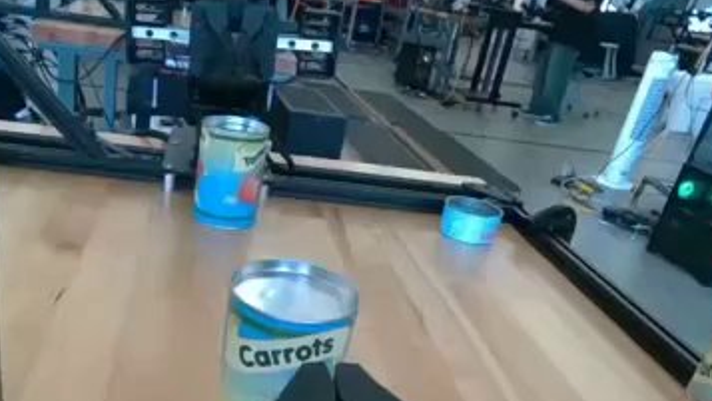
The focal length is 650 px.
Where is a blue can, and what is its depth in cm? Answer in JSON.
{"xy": [473, 216], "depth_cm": 70.3}
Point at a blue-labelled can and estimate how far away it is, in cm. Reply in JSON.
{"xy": [234, 144], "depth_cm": 61.6}
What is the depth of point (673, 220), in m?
3.442
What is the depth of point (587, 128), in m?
5.181
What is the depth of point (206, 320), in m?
0.485
